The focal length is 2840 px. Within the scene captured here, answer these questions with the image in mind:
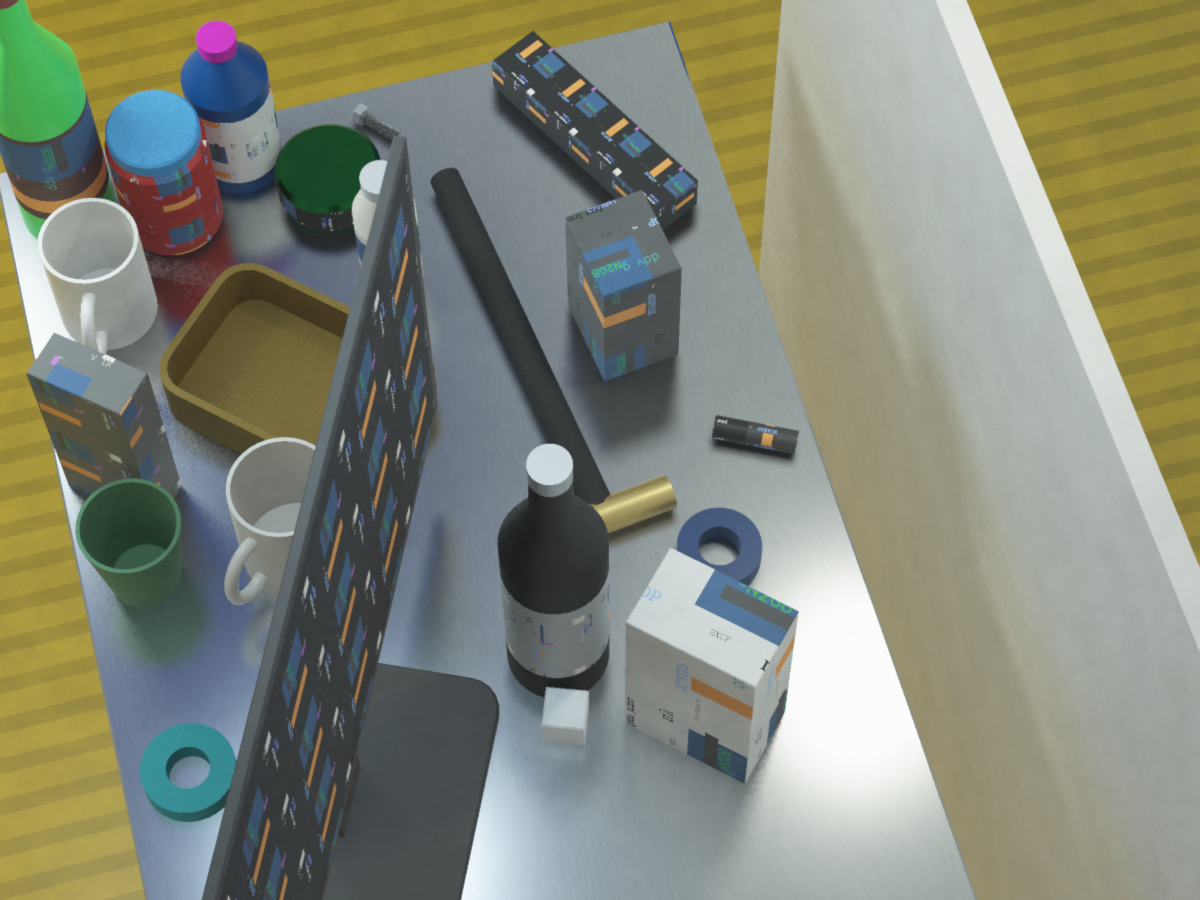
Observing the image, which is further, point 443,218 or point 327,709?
point 443,218

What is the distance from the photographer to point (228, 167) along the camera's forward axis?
225.1 centimetres

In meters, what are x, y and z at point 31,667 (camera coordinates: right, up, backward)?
(-0.599, -0.229, -2.988)

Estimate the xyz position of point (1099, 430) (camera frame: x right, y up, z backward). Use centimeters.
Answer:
(31.7, 1.2, -179.9)

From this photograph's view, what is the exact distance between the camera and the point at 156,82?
3334 millimetres

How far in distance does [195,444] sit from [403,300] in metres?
0.380

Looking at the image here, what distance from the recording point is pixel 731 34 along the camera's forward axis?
11.029 ft

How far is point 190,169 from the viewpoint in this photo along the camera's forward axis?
2165 millimetres

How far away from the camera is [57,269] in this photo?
7.215 feet

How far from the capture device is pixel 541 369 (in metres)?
2.178

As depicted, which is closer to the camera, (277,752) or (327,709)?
(277,752)

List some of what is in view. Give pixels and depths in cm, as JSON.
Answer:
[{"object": "bolt", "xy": [373, 122], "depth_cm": 230.1}, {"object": "can", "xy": [323, 175], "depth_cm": 225.0}]

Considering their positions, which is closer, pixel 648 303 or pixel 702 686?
pixel 702 686

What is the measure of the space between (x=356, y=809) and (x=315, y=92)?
1.472 m

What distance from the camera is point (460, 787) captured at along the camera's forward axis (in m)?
2.036

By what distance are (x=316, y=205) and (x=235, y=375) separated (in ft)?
0.497

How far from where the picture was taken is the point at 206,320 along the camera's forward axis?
7.194ft

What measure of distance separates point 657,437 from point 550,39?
1.278 metres
